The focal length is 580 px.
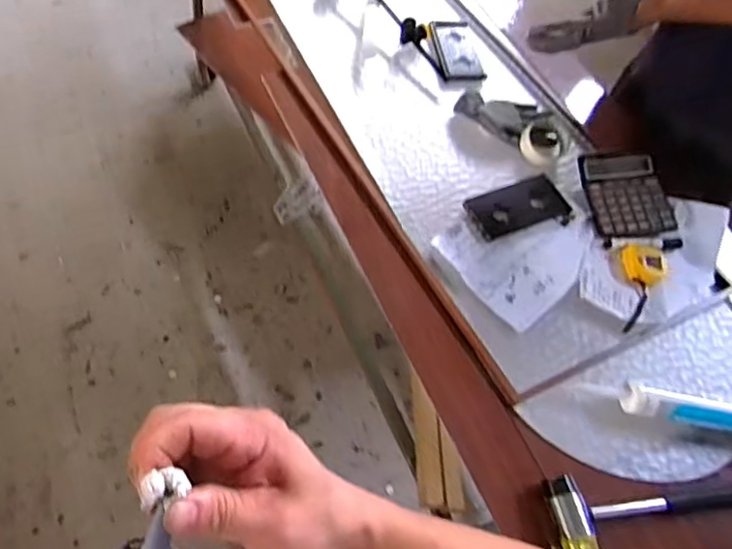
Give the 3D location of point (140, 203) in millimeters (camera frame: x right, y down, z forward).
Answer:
(-761, -240, 1861)

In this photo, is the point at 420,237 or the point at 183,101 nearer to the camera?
the point at 420,237

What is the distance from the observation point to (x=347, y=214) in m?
1.02

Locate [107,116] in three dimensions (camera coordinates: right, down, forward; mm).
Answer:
(-966, -593, 2044)

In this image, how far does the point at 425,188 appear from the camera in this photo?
1094 millimetres

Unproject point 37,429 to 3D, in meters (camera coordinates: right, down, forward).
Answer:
(-0.897, 0.424, 1.461)

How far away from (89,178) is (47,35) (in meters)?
0.73

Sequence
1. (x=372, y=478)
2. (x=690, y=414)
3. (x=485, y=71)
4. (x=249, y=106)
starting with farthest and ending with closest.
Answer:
(x=249, y=106) → (x=372, y=478) → (x=485, y=71) → (x=690, y=414)

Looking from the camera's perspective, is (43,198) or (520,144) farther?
(43,198)

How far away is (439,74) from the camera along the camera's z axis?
4.127 ft

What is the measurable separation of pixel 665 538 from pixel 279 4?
47.76 inches

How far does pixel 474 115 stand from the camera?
118.2cm

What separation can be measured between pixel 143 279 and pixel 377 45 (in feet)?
3.27

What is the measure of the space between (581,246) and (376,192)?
368 millimetres

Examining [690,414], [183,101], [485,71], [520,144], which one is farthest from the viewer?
[183,101]

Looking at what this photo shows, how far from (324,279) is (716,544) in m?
0.95

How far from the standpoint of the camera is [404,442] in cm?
135.6

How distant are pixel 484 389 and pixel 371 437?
0.77m

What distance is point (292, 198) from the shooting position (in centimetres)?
118.1

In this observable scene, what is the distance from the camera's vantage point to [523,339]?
968 millimetres

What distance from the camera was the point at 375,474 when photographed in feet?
5.18

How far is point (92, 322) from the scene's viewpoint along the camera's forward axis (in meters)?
1.63

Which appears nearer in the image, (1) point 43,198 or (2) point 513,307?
(2) point 513,307
